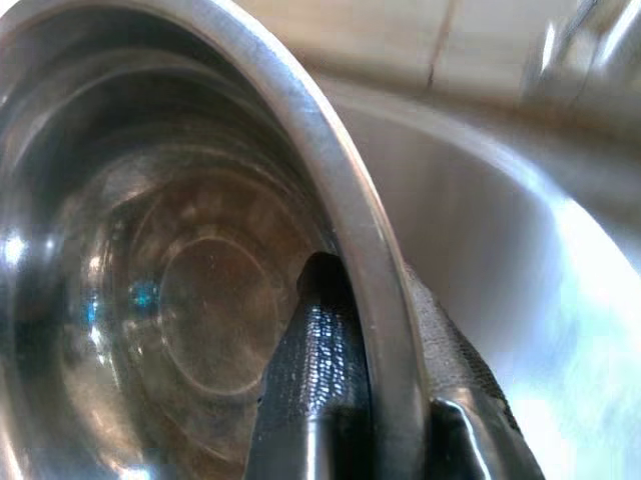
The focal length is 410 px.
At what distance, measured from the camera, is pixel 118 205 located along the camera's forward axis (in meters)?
0.14

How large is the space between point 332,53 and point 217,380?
297 mm

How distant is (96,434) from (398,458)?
0.12 meters

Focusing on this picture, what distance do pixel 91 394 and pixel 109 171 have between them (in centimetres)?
7.7

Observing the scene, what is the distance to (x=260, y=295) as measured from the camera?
0.415 feet

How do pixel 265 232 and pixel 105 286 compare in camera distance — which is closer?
pixel 265 232

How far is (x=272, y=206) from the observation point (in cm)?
11.7

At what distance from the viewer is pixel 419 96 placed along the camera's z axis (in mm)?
321

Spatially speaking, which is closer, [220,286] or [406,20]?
[220,286]

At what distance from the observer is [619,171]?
287mm

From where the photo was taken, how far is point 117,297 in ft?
0.47

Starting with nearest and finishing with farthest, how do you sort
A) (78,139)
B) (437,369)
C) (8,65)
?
(437,369), (8,65), (78,139)

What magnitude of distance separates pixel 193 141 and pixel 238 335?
2.42 inches

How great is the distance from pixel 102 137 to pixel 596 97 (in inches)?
9.66

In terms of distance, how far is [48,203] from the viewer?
0.13m

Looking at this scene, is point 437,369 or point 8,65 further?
point 8,65

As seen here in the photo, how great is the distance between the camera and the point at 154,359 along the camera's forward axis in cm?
14.3

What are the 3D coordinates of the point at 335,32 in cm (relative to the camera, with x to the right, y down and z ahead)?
(1.1, -16.8, 33.6)

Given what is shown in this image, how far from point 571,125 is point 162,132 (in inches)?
12.64

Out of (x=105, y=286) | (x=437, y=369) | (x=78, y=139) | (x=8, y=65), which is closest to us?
(x=437, y=369)

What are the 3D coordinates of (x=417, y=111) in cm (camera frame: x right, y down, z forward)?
(7.2, -9.3, 30.7)

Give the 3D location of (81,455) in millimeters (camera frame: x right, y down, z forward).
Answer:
(-78, 72, 131)

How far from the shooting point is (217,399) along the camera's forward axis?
0.13 m
